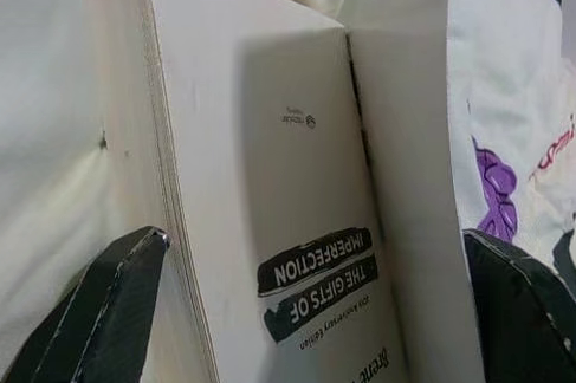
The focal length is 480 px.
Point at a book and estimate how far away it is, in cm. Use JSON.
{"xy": [277, 132], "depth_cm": 12.6}
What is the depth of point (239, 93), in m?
0.12
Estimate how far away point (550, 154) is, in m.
0.49
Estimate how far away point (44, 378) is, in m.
0.07
